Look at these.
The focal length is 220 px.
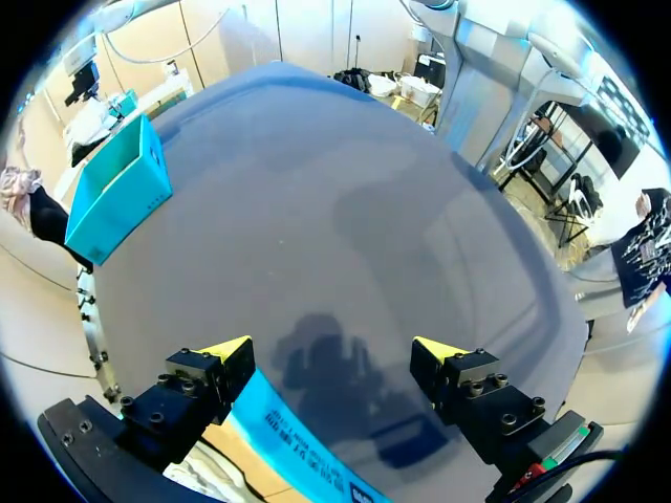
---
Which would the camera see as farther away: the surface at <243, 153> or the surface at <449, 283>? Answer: It's the surface at <243, 153>.
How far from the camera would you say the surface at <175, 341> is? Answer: It's 0.286 metres away.
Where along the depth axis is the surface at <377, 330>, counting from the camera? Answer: Its depth is about 0.309 metres.
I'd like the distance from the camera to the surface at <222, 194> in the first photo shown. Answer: Maybe 0.403 metres.
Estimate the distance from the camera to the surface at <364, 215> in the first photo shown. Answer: Around 0.385 metres.
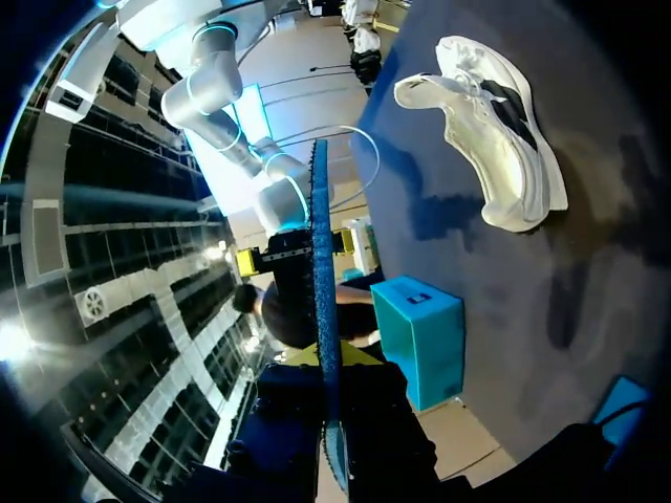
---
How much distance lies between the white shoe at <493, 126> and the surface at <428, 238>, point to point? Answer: About 0.425 metres apart.
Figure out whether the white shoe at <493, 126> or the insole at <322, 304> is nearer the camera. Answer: Closer: the insole
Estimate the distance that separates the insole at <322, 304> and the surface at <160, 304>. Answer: About 5.097 metres, straight-line.
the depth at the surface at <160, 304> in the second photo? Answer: Somewhere near 3.515 metres.
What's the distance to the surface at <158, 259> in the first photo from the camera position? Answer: It's 0.344 metres away.
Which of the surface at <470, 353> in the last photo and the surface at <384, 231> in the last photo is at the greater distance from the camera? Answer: I'd go with the surface at <384, 231> in the last photo.
